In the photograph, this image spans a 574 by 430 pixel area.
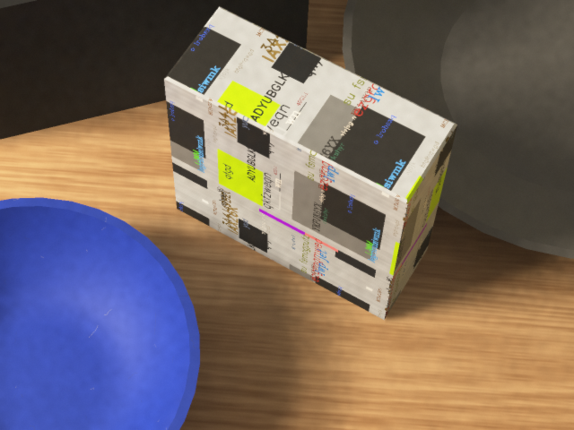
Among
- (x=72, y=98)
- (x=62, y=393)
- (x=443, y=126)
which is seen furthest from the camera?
(x=72, y=98)

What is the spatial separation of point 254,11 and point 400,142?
3.62 inches

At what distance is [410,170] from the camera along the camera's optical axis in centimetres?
38.3

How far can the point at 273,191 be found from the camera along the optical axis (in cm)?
41.6

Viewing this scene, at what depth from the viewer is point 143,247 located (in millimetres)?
426

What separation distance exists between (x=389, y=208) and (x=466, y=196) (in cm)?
6.9

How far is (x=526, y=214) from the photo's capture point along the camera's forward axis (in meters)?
0.451

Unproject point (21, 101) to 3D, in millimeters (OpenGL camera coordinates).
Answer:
(-87, 37, -461)

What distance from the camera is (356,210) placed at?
0.398 metres

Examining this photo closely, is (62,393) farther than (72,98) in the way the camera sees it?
No

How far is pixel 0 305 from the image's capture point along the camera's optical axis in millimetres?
441

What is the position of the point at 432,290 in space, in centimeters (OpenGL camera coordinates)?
(4.7, -2.4, -45.2)

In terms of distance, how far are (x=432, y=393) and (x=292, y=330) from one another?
4.8 centimetres

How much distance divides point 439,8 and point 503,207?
0.086m

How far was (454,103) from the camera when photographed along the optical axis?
1.581ft

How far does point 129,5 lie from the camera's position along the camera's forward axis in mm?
434

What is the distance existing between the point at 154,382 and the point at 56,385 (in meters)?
0.031

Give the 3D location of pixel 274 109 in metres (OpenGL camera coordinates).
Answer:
(-0.003, 0.029, -0.392)

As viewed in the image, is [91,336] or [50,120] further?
[50,120]

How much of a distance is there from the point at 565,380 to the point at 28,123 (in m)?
0.195

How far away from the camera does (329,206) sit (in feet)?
1.327

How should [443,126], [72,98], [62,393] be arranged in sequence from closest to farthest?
[443,126] < [62,393] < [72,98]
